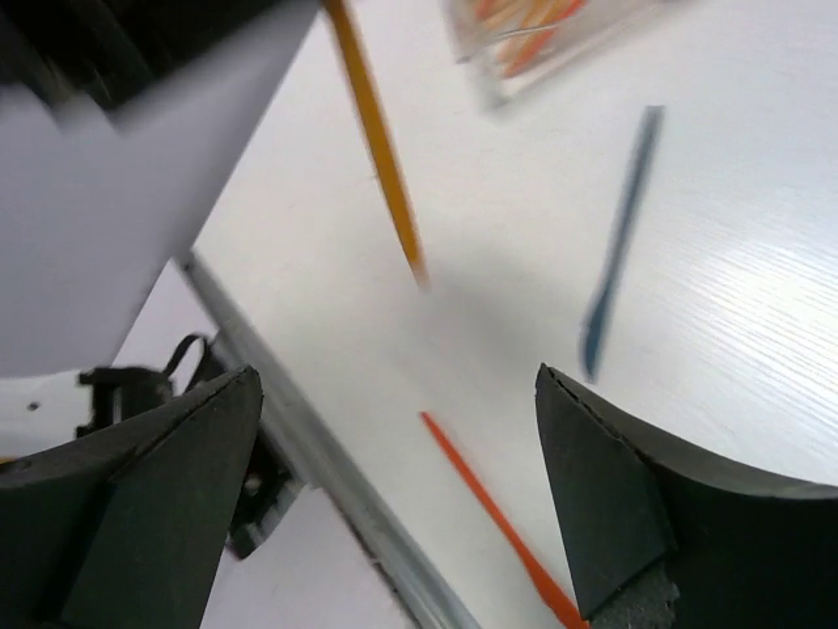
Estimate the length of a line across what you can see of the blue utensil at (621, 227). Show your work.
Physical span ≈ 18.7 cm
Opposite edges: (584, 374), (653, 106)
Span in pixels = √((653 − 584)² + (374 − 106)²) = 277 px
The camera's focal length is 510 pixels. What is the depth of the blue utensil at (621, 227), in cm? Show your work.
Depth = focal length × physical span ÷ span in pixels = 510 × 18.7 ÷ 277 = 34.4 cm
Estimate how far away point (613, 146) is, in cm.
35.6
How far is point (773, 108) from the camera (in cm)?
30.0
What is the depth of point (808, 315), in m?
0.27
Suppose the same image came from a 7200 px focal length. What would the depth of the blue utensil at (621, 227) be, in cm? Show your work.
Depth = focal length × physical span ÷ span in pixels = 7200 × 18.7 ÷ 277 = 486.1 cm
